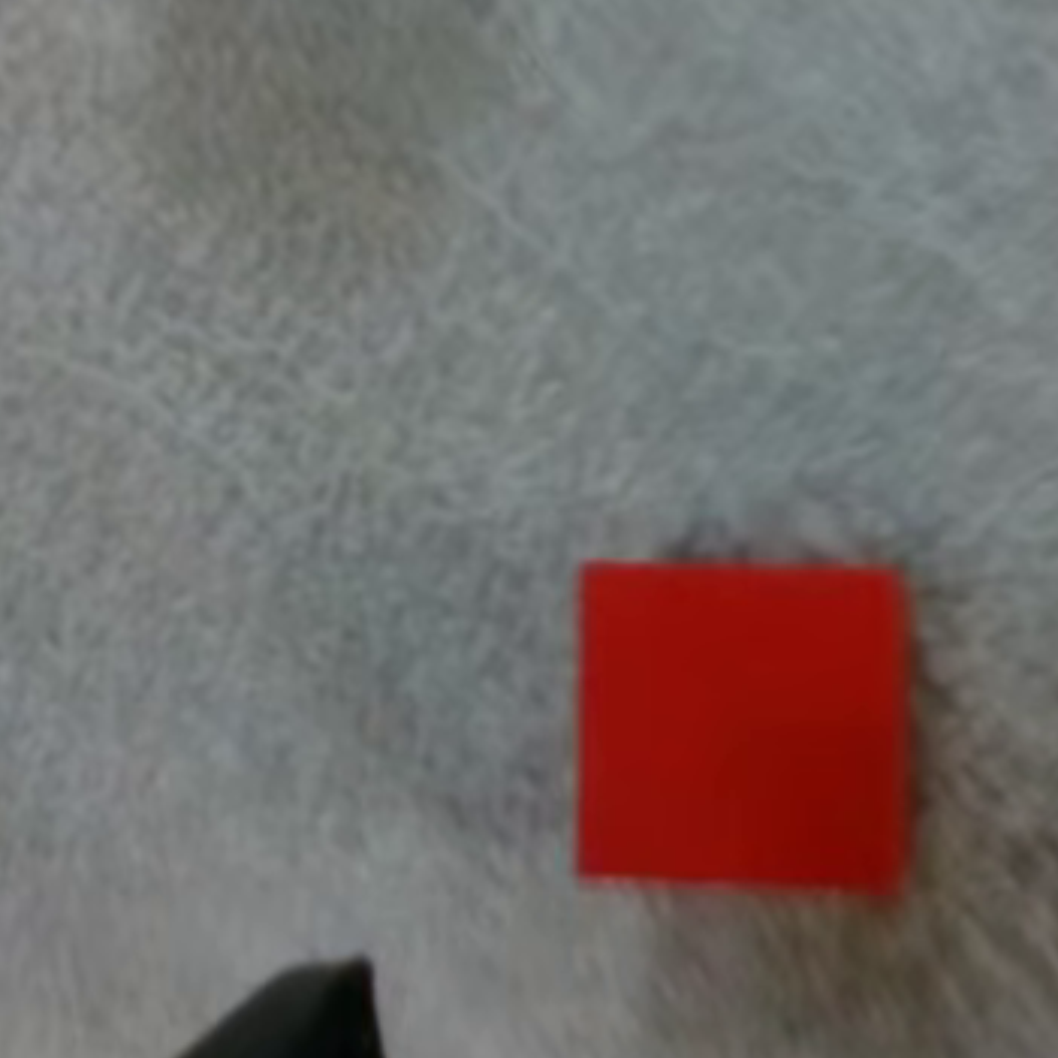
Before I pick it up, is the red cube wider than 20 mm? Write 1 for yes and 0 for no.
1
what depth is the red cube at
From the look of it, the red cube is 226 mm from the camera.
